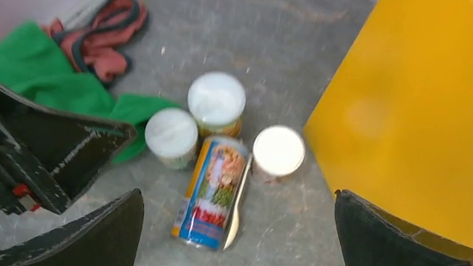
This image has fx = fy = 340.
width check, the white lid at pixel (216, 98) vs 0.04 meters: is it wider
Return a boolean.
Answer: true
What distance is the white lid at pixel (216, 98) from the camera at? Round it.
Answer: The camera is 44 centimeters from the white lid at pixel (216, 98).
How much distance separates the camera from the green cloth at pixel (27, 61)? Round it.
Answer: I'd say 47 centimeters.
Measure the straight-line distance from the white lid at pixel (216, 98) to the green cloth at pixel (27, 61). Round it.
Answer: Estimated: 28 centimeters.
